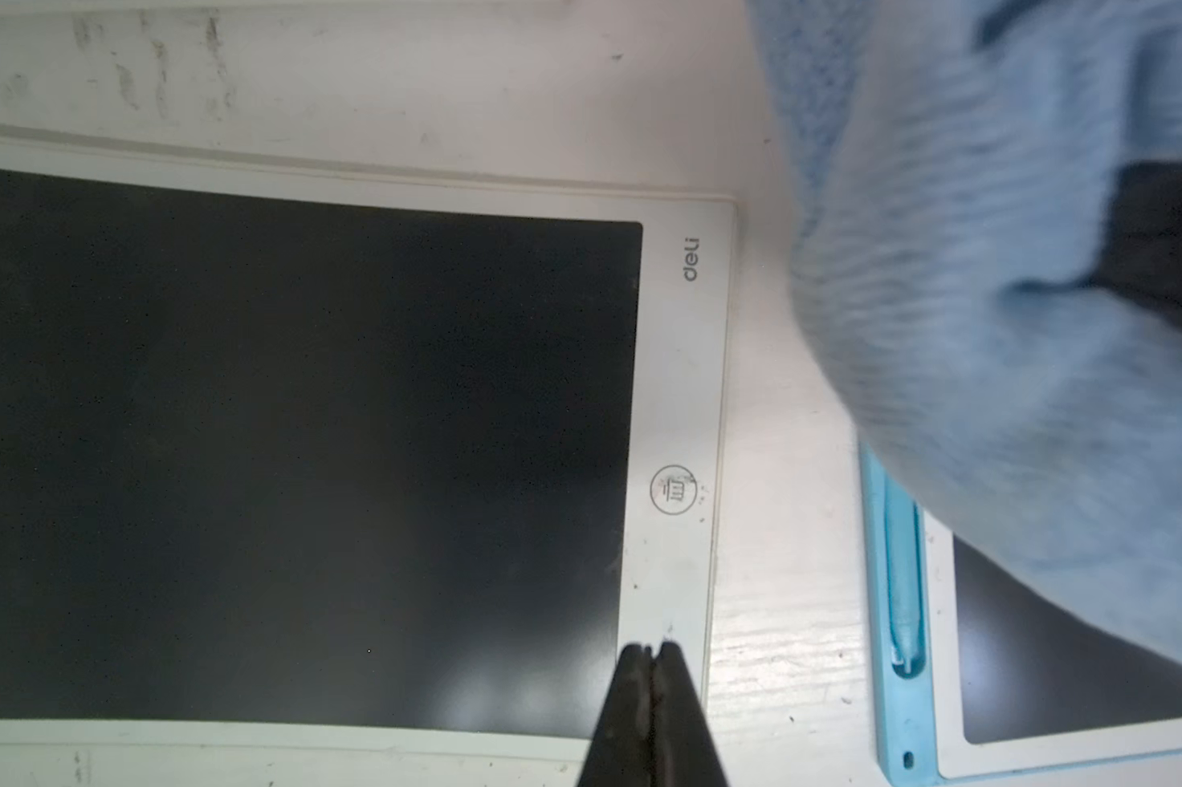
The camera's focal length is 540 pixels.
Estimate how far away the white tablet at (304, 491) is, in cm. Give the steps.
True span: about 15.2 cm
Endpoints: (298, 745), (312, 165)
Apparent span = sqrt((312 - 298)^2 + (745 - 165)^2) = 580 px
Depth = focal length * true span / apparent span = 540 * 15.2 / 580 = 14.2 cm
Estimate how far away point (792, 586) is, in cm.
15.9
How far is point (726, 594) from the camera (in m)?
0.158
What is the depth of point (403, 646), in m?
0.153
